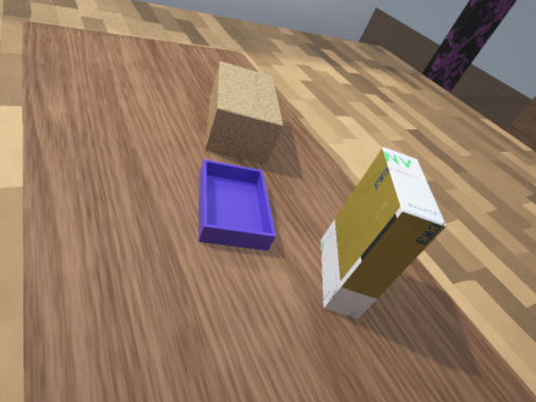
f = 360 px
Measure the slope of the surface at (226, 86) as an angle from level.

0°

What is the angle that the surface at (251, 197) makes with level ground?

1°

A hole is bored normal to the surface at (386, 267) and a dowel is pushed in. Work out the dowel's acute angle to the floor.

0°

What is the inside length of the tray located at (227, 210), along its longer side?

6.2 cm

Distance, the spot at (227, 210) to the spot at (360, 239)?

9.4 cm

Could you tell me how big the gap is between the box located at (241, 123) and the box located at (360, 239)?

8.5 cm

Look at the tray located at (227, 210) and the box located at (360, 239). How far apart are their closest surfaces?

3.8 cm

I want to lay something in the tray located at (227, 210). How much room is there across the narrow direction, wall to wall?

4.3 cm

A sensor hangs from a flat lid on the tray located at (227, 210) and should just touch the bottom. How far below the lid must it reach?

1.3 cm

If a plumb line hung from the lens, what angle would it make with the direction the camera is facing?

51°

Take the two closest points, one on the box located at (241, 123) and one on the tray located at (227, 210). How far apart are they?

3.0 cm

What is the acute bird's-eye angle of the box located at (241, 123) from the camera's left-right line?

85°

